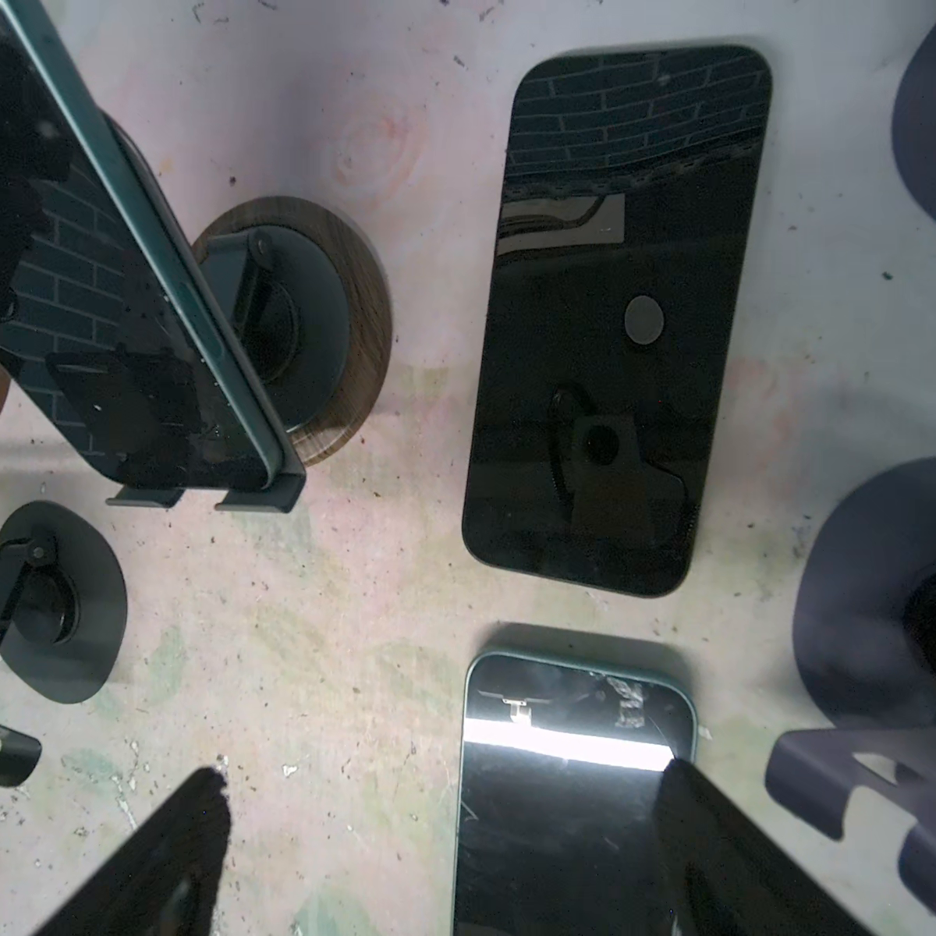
### Compute the distance along the gripper's forward axis from the finger tips to the cracked phone at x=564, y=778. Roughly is fine. Don't use digits.
Five centimetres.

### Camera view: the cracked phone at x=564, y=778 left or right of the gripper?
Right.

